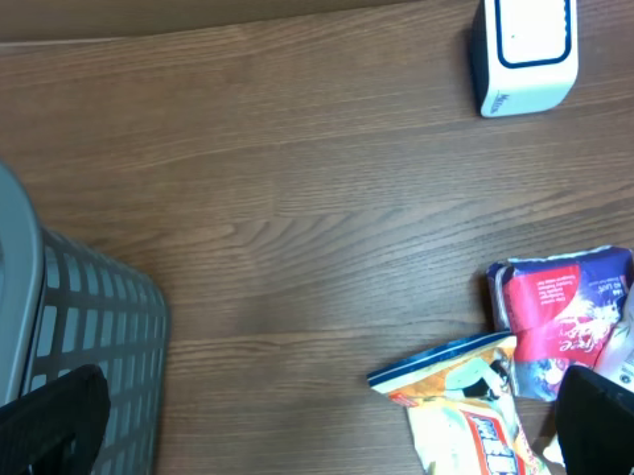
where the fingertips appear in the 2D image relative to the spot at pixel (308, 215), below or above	below
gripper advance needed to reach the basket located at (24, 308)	0.091 m
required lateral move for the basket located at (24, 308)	left
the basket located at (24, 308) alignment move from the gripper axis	left: 0.139 m / down: 0.043 m
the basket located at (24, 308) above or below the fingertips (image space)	above
